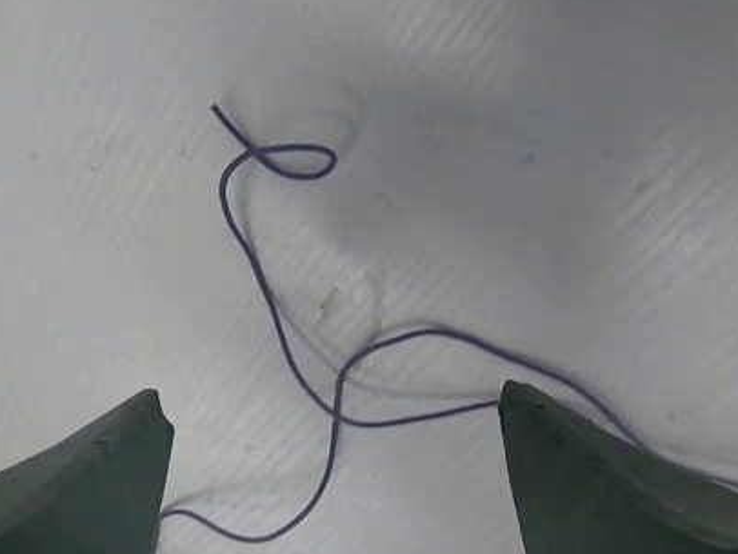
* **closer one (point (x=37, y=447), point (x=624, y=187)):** point (x=624, y=187)
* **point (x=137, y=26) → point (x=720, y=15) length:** 14 centimeters
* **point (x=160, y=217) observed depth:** 21 centimeters
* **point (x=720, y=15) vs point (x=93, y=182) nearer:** point (x=720, y=15)
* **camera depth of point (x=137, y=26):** 19 centimeters
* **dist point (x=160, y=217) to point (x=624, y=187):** 13 centimeters
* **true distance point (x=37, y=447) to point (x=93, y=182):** 11 centimeters
